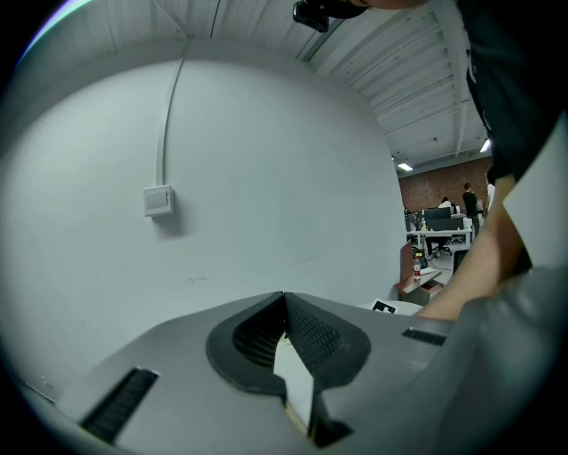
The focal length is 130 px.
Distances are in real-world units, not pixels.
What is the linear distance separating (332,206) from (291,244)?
31.5 cm

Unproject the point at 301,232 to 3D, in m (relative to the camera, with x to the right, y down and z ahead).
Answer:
(0.073, 0.023, 0.581)

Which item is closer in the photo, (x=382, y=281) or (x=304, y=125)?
(x=304, y=125)

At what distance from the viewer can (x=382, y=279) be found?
935 mm

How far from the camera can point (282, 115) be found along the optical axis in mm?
582

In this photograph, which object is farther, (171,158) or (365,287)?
(365,287)

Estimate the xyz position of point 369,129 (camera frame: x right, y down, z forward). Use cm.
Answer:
(87.8, -101.2, 106.5)

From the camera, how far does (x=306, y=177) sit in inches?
24.28

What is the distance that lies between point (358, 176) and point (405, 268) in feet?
4.182

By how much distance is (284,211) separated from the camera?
0.550m

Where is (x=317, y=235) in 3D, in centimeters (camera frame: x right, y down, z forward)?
(15.4, 4.2, 62.1)

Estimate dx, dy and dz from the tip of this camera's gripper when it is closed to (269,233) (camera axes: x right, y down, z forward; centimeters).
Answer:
(-6.7, -2.9, 40.4)

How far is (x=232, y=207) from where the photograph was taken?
1.505 ft

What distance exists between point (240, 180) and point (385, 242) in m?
1.176

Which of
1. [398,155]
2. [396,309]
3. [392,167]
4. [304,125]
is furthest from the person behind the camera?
[398,155]

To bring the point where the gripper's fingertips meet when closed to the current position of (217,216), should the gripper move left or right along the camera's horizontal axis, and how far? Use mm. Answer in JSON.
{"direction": "left", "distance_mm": 238}

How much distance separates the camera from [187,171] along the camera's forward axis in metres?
0.390

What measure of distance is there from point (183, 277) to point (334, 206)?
2.412 feet

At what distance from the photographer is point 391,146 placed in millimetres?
2645

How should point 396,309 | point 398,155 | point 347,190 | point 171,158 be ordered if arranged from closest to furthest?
point 396,309, point 171,158, point 347,190, point 398,155

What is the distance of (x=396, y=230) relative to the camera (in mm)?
1123

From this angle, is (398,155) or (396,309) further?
(398,155)

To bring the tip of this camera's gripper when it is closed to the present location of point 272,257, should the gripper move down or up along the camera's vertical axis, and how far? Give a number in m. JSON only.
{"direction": "down", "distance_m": 0.064}

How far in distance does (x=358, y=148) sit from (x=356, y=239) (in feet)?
2.348

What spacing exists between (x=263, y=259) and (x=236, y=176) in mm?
328

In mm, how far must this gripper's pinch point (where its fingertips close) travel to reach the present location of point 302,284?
504

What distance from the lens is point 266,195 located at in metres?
0.519
